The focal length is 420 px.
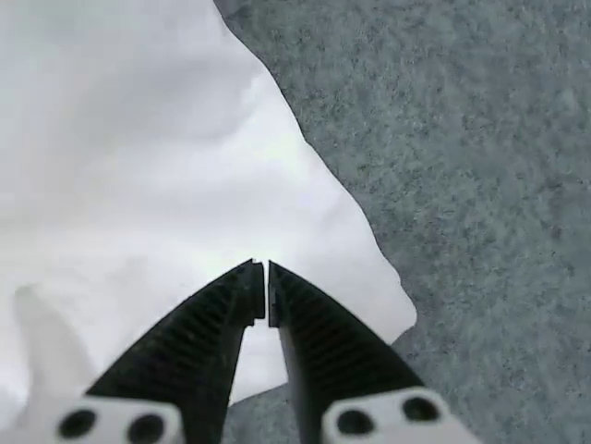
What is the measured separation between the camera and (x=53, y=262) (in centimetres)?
18.1

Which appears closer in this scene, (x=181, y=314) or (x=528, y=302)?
(x=181, y=314)

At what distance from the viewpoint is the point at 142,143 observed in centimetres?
18.7

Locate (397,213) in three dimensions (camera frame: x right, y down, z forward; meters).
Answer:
(0.060, -0.002, 0.235)

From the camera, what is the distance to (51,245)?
0.180 m

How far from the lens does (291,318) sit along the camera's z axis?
0.107m

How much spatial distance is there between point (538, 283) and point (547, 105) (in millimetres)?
113

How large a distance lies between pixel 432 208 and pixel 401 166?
0.033 metres

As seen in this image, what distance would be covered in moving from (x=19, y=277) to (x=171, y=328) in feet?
0.379

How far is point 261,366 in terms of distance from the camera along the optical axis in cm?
21.7

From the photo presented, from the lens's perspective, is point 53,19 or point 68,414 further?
point 53,19

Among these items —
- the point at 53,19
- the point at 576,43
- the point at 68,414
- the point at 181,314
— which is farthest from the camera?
the point at 576,43

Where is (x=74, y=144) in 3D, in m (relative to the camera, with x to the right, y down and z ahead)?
(-0.091, -0.030, 0.179)

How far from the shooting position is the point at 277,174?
21.0cm

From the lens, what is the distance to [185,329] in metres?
0.100

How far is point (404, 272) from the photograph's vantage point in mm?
241

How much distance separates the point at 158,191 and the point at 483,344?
0.217 meters

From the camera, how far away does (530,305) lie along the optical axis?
0.275 metres

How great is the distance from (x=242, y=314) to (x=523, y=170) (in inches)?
8.72

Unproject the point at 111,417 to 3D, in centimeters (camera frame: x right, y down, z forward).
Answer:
(-3.1, 3.5, 7.3)

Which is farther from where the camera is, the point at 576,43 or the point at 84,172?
the point at 576,43

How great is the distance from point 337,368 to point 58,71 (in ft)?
0.538

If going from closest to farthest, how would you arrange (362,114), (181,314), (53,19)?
(181,314)
(53,19)
(362,114)
